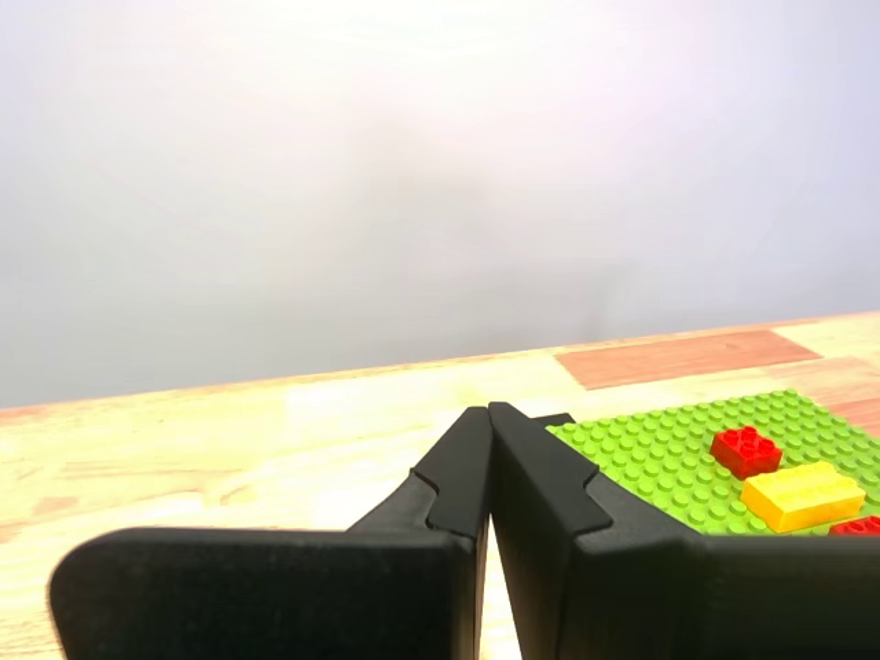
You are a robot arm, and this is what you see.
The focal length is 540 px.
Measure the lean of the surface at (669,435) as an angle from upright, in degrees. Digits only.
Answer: 89
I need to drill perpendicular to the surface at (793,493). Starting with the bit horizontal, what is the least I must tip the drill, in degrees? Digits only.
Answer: 86
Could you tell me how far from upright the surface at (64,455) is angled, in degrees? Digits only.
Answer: 90
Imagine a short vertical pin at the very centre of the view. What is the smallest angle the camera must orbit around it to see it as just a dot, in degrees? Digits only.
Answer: 67
